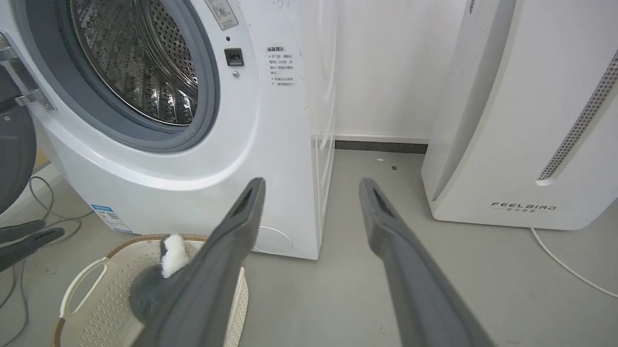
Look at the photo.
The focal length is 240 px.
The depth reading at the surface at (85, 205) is 82.2 centimeters.
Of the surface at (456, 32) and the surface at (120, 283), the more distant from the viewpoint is the surface at (456, 32).
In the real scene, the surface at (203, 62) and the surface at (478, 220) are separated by 72.7 centimeters, point to point.
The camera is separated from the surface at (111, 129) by 44.6 centimeters.
